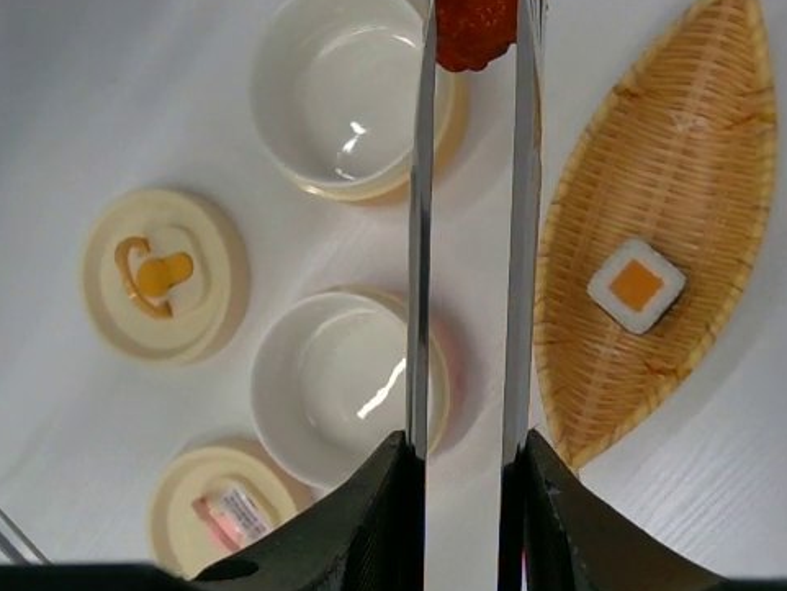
Q: Splitting the photo down the middle, which half would be safe to throw away if the white sushi-like roll seen at (x=635, y=284) is needed, left or right?
A: left
Q: After spinning the image a full circle, would the orange boat-shaped dish seen at (x=671, y=164) lie left or right of centre?
A: right
Q: To hold on to the white sushi-like roll seen at (x=635, y=284) with a single half-width crop, which side should I cut away, right or left?
A: left
Q: Compared with the white sushi-like roll seen at (x=635, y=284), is the yellow lid seen at (x=162, y=259) the object that calls for a narrower grip from the robot hand?
A: no
Q: If a label said the white sushi-like roll seen at (x=635, y=284) is shorter than the yellow lid seen at (x=162, y=259), would the label be inaccurate?
A: no
